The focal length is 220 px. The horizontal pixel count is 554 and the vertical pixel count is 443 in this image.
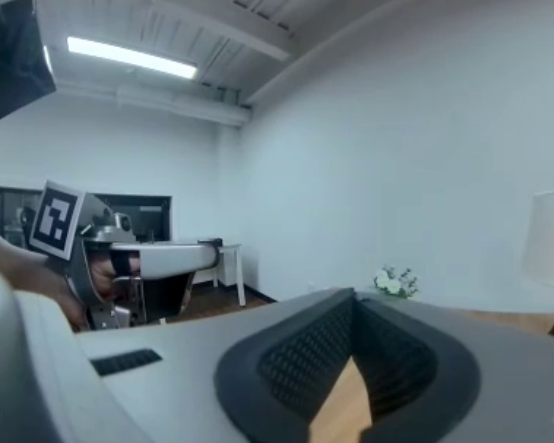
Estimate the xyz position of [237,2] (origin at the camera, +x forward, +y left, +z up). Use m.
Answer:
(1.201, 0.424, 1.537)

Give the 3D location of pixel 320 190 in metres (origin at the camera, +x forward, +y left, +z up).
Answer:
(1.470, -0.288, 0.203)

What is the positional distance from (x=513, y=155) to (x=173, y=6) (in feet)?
6.68

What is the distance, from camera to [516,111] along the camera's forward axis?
0.43 metres

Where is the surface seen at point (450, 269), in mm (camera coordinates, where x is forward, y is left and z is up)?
(798, -750, -256)

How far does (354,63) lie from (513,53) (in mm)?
913

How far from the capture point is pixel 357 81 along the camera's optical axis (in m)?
1.08

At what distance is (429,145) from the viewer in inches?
31.23

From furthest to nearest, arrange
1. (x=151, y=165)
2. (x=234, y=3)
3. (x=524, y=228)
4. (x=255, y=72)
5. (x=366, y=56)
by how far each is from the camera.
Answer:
(x=151, y=165)
(x=255, y=72)
(x=234, y=3)
(x=366, y=56)
(x=524, y=228)

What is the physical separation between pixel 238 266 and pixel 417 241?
66.21 inches

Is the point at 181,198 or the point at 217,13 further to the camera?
the point at 181,198

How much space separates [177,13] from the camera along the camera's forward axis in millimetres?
1101

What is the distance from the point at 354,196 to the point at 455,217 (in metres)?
0.59

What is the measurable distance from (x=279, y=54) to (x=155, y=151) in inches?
70.80

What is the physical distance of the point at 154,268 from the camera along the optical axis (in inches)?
6.96

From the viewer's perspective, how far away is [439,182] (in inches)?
30.95

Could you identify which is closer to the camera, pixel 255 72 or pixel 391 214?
pixel 391 214

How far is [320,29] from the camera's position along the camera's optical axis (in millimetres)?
1198

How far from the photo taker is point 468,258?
722 mm

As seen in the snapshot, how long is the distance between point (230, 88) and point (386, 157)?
236.0 centimetres

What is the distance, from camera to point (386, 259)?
1094 millimetres

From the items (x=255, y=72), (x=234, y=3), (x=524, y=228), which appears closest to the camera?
(x=524, y=228)

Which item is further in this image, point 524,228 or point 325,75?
point 325,75
